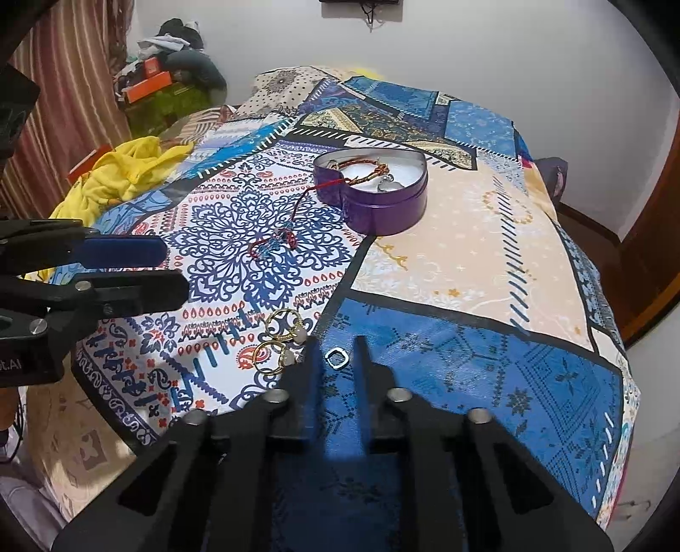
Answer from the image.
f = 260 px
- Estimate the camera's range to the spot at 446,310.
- 5 inches
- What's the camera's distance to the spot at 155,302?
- 4 inches
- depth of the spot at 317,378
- 4 inches
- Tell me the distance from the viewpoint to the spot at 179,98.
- 44 inches
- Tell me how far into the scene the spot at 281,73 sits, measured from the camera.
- 21 inches
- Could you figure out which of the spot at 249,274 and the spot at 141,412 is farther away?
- The spot at 249,274
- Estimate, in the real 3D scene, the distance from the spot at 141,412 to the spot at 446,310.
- 7 inches
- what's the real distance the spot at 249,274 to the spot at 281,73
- 26 inches
